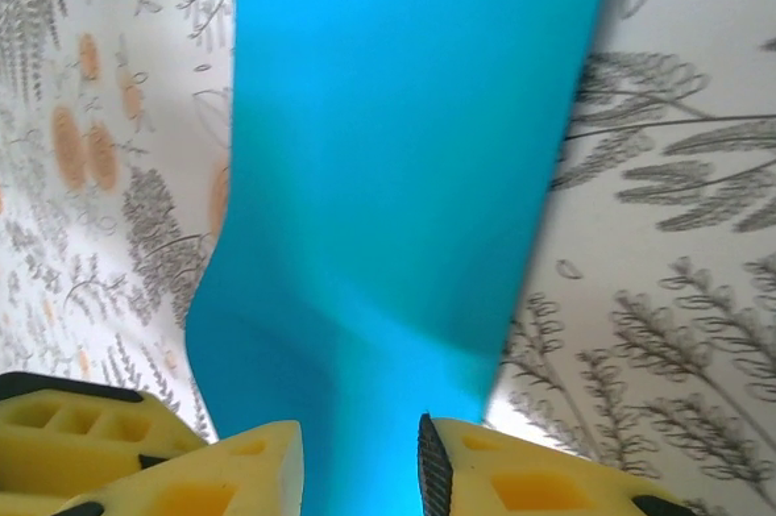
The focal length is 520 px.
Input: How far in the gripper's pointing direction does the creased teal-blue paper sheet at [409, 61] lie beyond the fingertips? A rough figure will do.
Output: roughly 4 centimetres
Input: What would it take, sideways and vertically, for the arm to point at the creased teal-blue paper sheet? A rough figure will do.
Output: 1 centimetre right, 6 centimetres up
